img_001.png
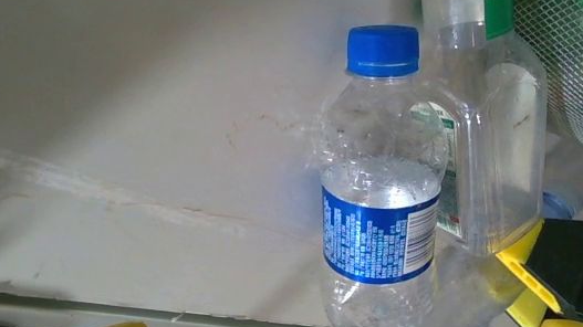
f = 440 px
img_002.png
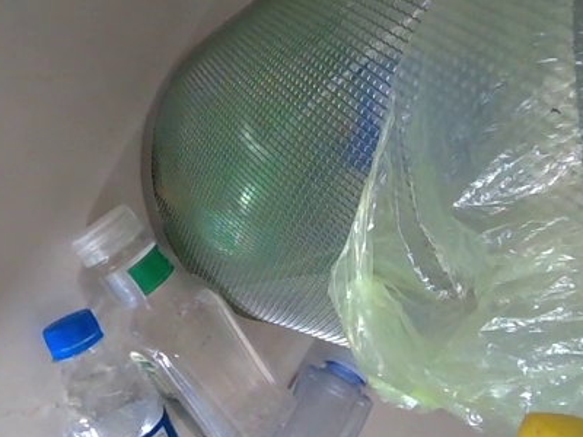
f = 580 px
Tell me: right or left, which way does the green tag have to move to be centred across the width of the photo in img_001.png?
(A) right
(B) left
(B) left
